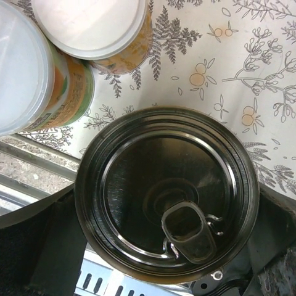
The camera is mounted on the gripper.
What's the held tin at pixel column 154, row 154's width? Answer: 7.8 centimeters.
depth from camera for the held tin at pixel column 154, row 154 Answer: 11.0 centimeters.
